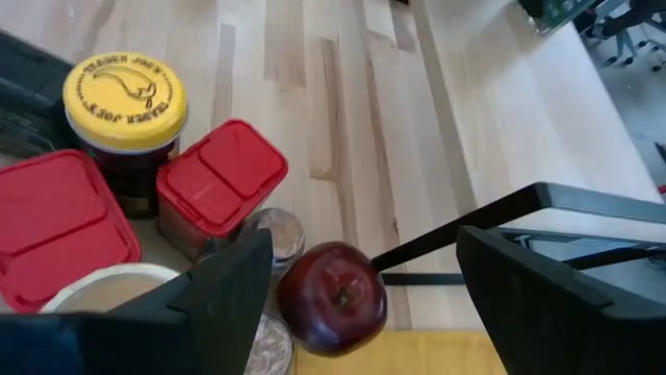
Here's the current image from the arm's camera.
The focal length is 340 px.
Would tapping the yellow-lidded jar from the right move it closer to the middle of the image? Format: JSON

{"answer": "no"}

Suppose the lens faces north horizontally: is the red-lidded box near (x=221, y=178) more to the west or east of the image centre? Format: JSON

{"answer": "west"}

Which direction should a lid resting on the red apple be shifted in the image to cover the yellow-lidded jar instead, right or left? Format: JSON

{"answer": "left"}

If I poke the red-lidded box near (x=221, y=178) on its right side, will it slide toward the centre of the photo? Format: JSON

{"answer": "no"}

